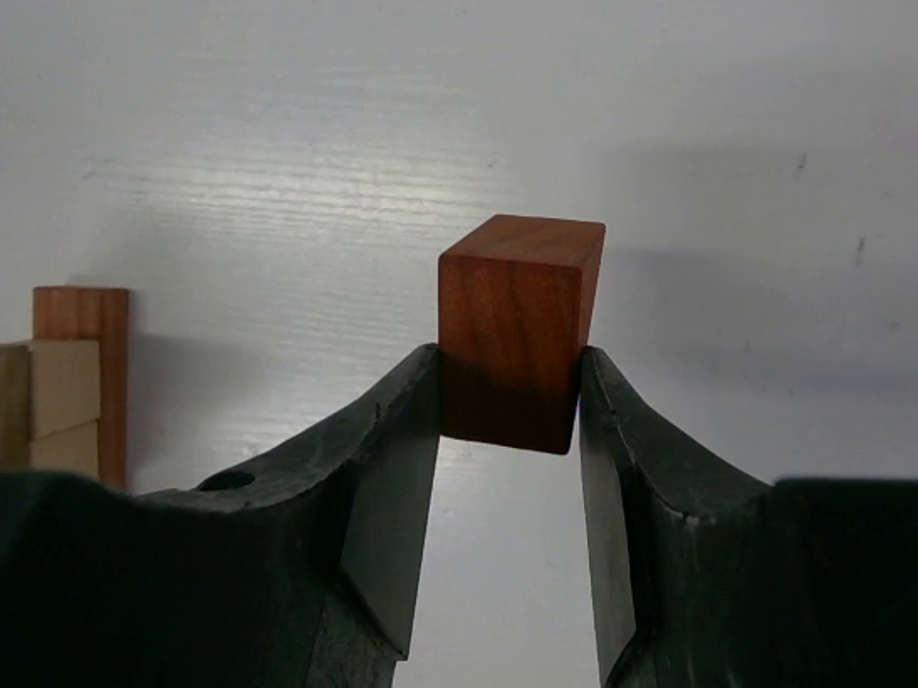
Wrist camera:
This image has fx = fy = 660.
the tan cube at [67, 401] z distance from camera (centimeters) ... 23.5
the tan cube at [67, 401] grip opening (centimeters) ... 2.5
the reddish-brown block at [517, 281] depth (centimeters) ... 13.5
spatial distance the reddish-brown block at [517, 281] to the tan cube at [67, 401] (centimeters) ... 19.7
